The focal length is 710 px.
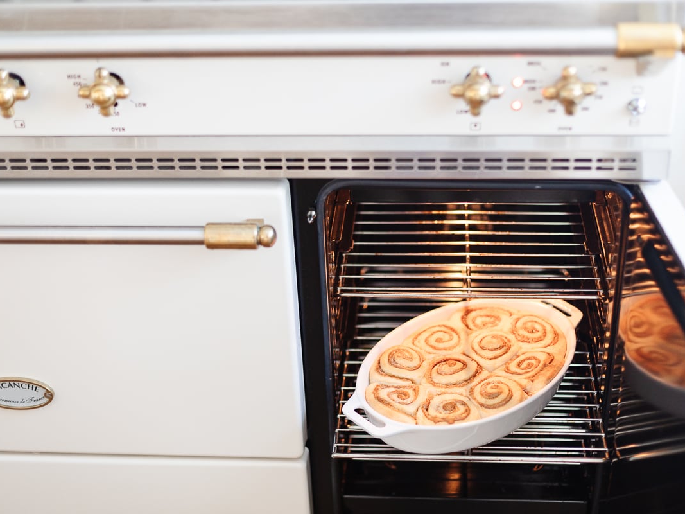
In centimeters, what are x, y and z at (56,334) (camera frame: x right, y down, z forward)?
(-37, 10, 92)

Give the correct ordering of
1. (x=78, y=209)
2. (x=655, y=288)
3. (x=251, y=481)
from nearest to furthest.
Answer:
(x=655, y=288) < (x=78, y=209) < (x=251, y=481)

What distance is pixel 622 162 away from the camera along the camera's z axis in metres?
0.77

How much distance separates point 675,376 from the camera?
0.62 meters

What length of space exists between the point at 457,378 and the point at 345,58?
0.47 meters

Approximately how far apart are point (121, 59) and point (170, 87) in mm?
59

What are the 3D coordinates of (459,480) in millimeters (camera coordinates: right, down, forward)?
(176, 336, 1059)

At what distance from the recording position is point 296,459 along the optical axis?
986 millimetres

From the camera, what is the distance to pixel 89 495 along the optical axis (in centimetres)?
104

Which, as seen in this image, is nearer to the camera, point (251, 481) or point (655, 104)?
point (655, 104)

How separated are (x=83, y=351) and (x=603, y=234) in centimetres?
72

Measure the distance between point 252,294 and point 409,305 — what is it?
428 mm

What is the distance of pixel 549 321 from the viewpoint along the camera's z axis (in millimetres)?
1045

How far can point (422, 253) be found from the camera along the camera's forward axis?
1.01 meters

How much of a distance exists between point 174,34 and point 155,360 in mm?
413

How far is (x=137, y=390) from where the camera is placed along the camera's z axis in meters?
0.95

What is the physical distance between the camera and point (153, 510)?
1.04 m

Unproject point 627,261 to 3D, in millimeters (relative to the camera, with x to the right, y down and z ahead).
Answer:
(334, 6, 818)

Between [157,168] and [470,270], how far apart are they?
51 centimetres

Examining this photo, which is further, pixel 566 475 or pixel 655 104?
pixel 566 475

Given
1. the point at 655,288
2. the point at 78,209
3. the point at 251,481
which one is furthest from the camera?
the point at 251,481

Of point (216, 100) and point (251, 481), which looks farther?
point (251, 481)

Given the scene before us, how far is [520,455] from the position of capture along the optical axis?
1.04 meters
